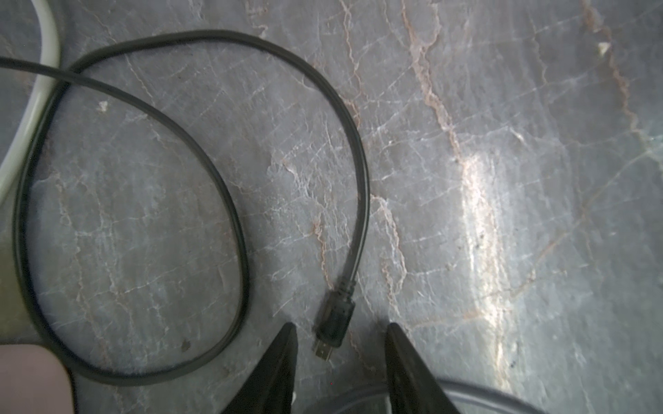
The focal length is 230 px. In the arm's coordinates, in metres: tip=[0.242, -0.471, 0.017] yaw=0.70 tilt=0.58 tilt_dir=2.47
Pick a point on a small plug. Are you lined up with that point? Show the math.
Small plug: at (335, 319)
Going straight down, the gripper lands at: (337, 334)
Error right in the picture ≈ -0.001 m
Error up in the picture ≈ 0.006 m
Picture right, in the arm's axes = (cos(yaw), sin(yaw)) = (cos(0.70), sin(0.70)) = (0.765, 0.644)
Picture up, in the arm's axes = (-sin(yaw), cos(yaw)) = (-0.644, 0.765)
Move = error right × picture right + error up × picture up = -0.001 × (0.765, 0.644) + 0.006 × (-0.644, 0.765) = (-0.005, 0.004) m
Target = tip + move = (0.242, -0.471) + (-0.005, 0.004) = (0.237, -0.467) m
Length of the move = √((-0.005)² + 0.004²) = 0.006 m
Lined up (within 0.02 m)? 0.006 < 0.02, so yes
